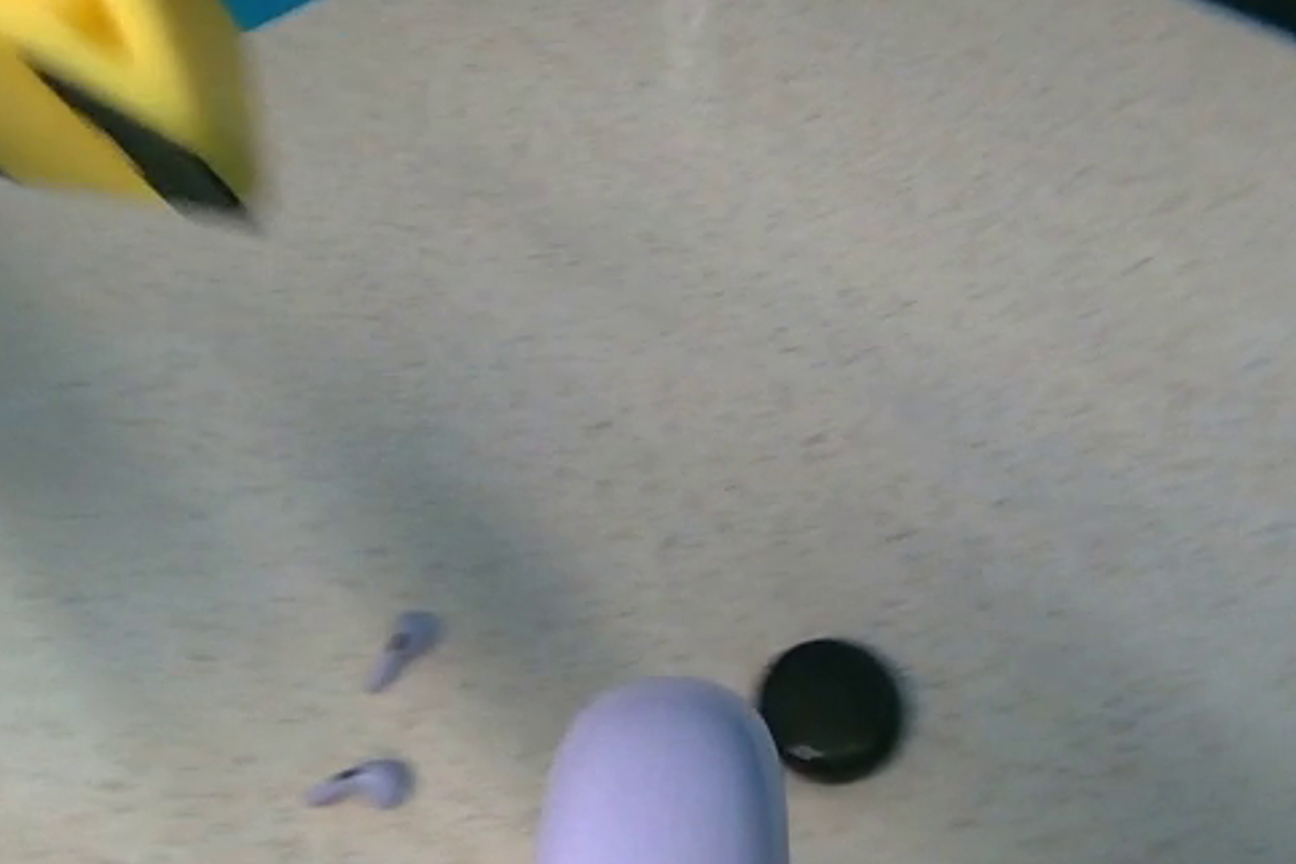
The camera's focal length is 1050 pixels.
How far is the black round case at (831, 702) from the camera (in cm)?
34.0
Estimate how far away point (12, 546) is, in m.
0.430
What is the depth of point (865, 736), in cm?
33.0
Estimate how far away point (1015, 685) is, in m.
0.352
